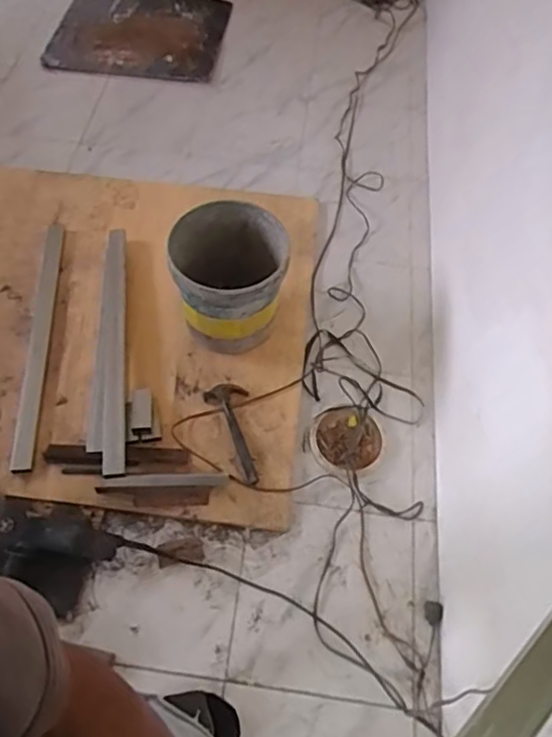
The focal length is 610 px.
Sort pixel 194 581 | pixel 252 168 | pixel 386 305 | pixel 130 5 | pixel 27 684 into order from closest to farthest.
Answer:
pixel 27 684 → pixel 194 581 → pixel 386 305 → pixel 252 168 → pixel 130 5

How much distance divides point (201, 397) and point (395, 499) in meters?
0.547

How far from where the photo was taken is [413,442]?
1576mm

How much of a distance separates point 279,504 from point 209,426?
0.850ft

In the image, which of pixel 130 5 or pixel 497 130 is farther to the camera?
pixel 130 5

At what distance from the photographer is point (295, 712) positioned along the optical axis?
1292mm

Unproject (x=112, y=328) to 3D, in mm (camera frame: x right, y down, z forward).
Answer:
(-456, -115, 1673)

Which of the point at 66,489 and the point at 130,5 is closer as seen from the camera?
the point at 66,489

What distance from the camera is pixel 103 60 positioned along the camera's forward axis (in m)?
2.213

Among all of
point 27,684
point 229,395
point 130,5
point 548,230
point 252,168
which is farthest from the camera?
point 130,5

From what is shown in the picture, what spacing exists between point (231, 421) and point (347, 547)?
1.345 feet

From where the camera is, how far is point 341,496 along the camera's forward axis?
1499 mm

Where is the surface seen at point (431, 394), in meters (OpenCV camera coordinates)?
(0.417, 0.065, 1.658)

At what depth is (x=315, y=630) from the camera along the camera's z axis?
1.363 metres

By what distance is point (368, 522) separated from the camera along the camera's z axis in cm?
148.2

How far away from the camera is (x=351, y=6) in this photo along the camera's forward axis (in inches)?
95.74

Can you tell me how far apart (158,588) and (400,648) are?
21.23 inches

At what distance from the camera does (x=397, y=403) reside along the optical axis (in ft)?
5.359

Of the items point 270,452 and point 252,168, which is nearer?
point 270,452

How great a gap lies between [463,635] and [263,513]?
0.488 metres

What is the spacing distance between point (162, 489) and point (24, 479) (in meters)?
0.331

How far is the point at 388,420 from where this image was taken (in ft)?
5.267

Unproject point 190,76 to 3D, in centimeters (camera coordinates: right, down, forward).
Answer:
(-32.1, -109.3, 219.2)
